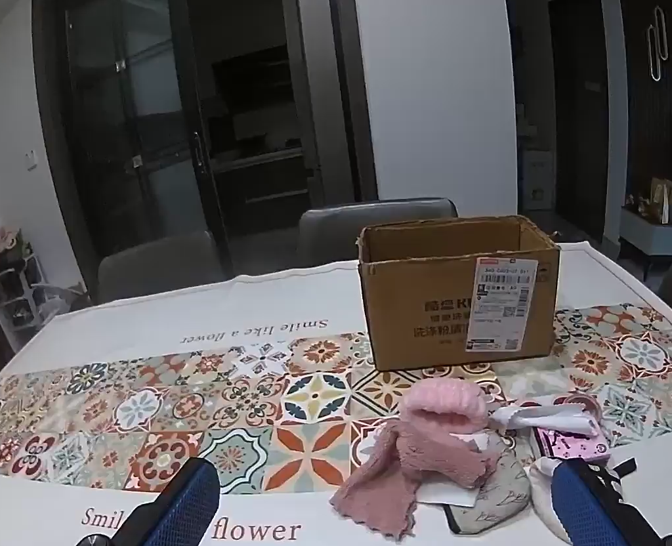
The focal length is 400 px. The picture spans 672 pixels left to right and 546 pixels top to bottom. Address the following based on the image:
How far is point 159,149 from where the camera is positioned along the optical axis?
1.70m

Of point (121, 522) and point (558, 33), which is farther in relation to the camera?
point (558, 33)

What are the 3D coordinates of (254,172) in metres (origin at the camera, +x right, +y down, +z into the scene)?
(-0.733, -0.911, 3.519)

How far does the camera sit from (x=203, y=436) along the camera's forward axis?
439 mm

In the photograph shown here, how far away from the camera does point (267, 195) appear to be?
3589mm

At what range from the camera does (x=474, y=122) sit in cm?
146.4

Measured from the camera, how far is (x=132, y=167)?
1.73 metres

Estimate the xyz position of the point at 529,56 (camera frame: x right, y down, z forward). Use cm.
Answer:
(173.3, -219.1, 317.4)

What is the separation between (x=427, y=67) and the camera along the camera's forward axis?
1.40 metres

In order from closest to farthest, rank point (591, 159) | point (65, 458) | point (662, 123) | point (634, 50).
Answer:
point (65, 458)
point (634, 50)
point (662, 123)
point (591, 159)

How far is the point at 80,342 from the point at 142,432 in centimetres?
44.6

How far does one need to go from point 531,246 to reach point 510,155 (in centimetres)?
118.6

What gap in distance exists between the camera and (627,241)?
2.17m

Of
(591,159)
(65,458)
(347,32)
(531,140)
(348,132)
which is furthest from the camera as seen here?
(531,140)

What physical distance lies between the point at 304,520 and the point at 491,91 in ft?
5.19

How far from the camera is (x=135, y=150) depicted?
5.585 ft

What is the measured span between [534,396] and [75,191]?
2.16 meters

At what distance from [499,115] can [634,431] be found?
1422 mm

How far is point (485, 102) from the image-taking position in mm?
1425

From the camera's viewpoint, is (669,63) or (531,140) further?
(531,140)

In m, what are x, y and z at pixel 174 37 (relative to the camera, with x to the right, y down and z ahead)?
(-0.725, -1.061, 1.464)

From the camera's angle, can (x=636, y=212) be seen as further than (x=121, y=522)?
Yes

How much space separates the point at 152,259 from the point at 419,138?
3.529 ft
